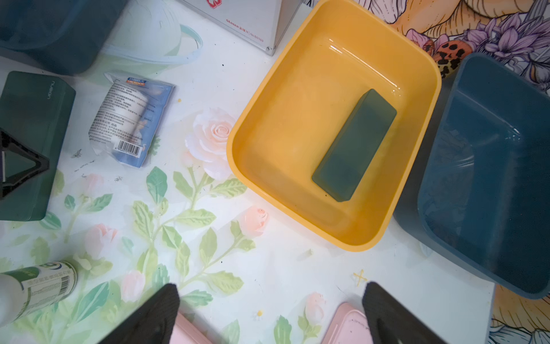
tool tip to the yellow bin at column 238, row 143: 21.4 cm.
